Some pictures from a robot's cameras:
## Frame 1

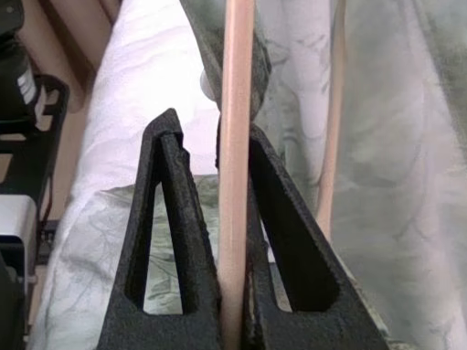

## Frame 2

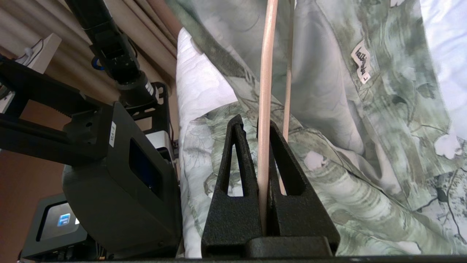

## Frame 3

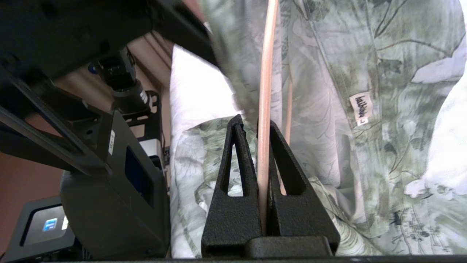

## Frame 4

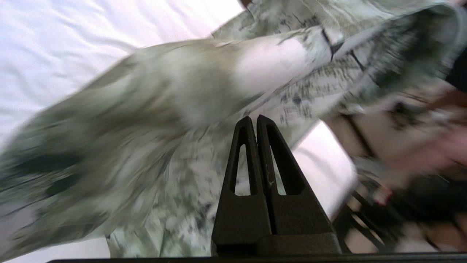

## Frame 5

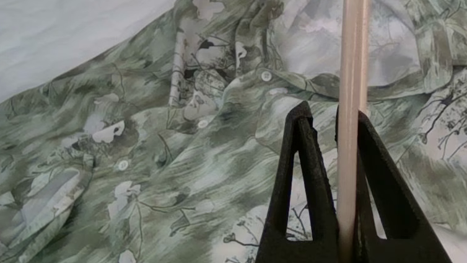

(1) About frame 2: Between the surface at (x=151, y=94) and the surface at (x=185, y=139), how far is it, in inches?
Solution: The direct distance between the surface at (x=185, y=139) and the surface at (x=151, y=94) works out to 8.1 in.
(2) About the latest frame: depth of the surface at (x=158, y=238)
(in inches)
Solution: The range from the camera to the surface at (x=158, y=238) is 14.4 in.
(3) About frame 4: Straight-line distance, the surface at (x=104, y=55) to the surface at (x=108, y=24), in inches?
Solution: The Euclidean distance from the surface at (x=104, y=55) to the surface at (x=108, y=24) measures 2.7 in.
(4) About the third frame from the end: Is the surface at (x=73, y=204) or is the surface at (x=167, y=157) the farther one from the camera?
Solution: Given the surface at (x=73, y=204) and the surface at (x=167, y=157), the farther one from the lens is the surface at (x=167, y=157).
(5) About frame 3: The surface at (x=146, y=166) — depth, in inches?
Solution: From where the picture was taken, the surface at (x=146, y=166) is about 18.8 in away.
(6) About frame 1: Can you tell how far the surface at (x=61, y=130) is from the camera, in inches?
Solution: The camera is separated from the surface at (x=61, y=130) by 27.7 in.
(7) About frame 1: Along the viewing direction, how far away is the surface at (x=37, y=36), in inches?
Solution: The surface at (x=37, y=36) lies at roughly 63.4 in from the camera.
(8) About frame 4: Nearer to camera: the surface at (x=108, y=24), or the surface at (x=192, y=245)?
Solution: Measured from the camera, the closer of the surface at (x=108, y=24) and the surface at (x=192, y=245) is the surface at (x=192, y=245).
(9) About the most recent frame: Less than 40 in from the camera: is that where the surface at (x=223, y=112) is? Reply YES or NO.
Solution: YES
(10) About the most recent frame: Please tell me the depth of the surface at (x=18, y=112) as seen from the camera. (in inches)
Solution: From the lens, the surface at (x=18, y=112) is about 23.6 in away.
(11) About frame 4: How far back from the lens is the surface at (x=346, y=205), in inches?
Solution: The depth of the surface at (x=346, y=205) is 22.4 in.
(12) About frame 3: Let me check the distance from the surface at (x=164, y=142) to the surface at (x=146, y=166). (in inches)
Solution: The Euclidean distance from the surface at (x=164, y=142) to the surface at (x=146, y=166) measures 7.8 in.
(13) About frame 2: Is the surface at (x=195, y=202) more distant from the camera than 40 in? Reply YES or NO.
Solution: NO
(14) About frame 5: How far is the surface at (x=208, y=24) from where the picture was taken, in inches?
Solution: The surface at (x=208, y=24) lies at roughly 21.2 in from the camera.
